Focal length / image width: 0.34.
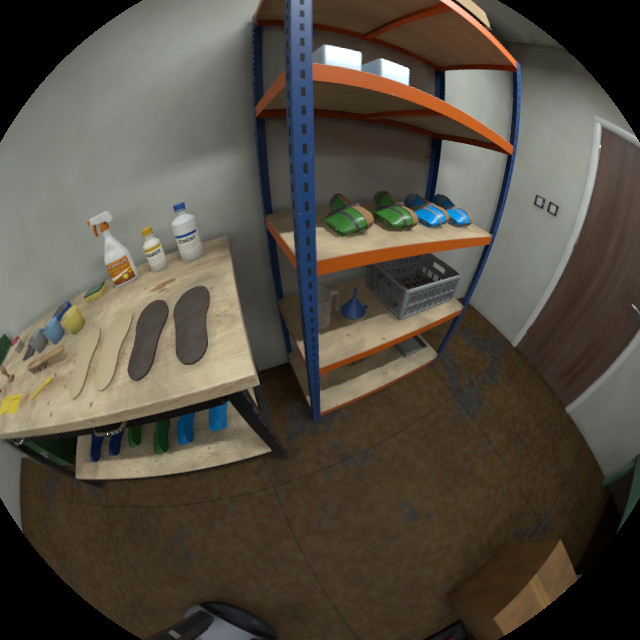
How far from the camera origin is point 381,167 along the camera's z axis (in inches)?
31.54

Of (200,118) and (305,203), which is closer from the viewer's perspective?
(305,203)

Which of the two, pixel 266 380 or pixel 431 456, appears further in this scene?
pixel 266 380

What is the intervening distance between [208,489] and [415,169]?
6.398 ft

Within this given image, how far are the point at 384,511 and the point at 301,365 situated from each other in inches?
37.20

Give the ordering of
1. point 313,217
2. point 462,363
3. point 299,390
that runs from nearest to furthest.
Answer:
point 313,217 → point 299,390 → point 462,363

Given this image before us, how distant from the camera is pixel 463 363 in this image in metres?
1.359

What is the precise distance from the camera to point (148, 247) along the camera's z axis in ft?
1.705

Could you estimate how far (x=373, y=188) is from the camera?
33.99 inches

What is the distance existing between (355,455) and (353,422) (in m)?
0.192

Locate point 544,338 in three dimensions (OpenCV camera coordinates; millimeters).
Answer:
(1821, 150, 1119)

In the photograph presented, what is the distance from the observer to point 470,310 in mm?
1779

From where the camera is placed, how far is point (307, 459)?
0.970 meters

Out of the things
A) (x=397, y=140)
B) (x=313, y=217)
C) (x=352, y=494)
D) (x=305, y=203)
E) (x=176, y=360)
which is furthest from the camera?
(x=352, y=494)

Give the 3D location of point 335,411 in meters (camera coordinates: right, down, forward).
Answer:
(0.087, 0.517, 1.171)

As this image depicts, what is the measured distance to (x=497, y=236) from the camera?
4.378 ft

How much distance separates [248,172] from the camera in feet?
2.091

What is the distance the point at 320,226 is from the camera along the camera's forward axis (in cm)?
64.4

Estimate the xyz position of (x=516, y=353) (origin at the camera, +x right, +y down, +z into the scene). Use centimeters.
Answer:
(172.0, 29.3, 137.4)

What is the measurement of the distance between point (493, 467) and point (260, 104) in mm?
1934

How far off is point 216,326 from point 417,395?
1230mm

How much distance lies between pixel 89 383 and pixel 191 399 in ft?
0.957

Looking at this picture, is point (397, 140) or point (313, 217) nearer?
point (313, 217)
